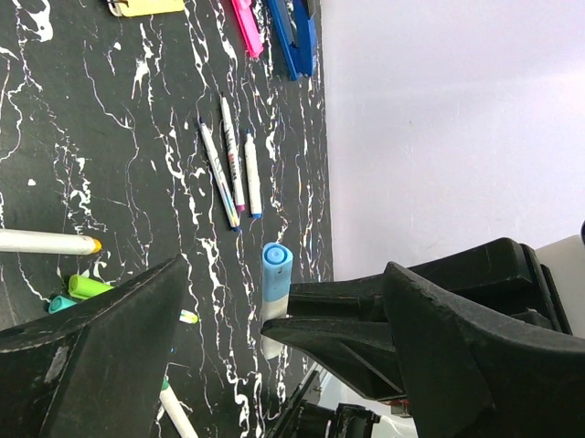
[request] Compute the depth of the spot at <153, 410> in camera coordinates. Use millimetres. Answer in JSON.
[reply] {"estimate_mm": 116}
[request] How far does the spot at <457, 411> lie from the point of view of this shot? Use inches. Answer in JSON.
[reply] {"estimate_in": 3.2}
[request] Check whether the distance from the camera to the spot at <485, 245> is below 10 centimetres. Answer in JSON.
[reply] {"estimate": false}
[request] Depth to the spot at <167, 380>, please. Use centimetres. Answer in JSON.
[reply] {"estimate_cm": 33.4}
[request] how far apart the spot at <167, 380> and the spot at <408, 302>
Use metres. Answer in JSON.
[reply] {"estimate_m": 0.293}
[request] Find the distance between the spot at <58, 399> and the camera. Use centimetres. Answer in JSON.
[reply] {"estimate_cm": 6.8}
